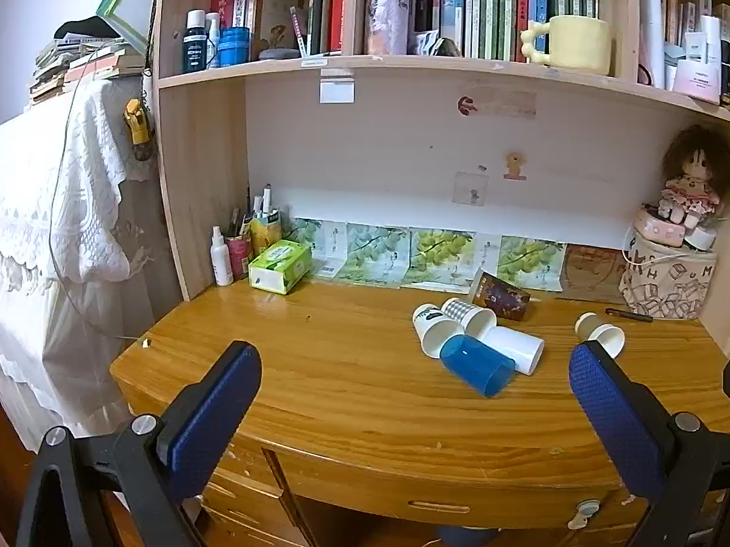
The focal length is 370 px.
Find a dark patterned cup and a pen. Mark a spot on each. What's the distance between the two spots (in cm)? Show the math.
Dark patterned cup: pixel (501, 297), depth: about 66.2 cm
Pen: pixel (630, 315), depth: about 67.7 cm
Difference in the image plane: about 30.6 cm
Depth difference = 67.7 - 66.2 = 1.5 cm
Distance = sqrt(difference in the image plane^2 + depth difference^2) = sqrt(30.6^2 + 1.5^2) = 30.6 cm
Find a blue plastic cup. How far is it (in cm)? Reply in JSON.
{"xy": [476, 365], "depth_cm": 49.2}
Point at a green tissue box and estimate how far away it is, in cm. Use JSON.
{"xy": [280, 266], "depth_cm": 72.2}
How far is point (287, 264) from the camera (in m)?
0.735
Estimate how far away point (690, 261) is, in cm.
60.8
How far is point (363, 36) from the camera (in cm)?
47.4
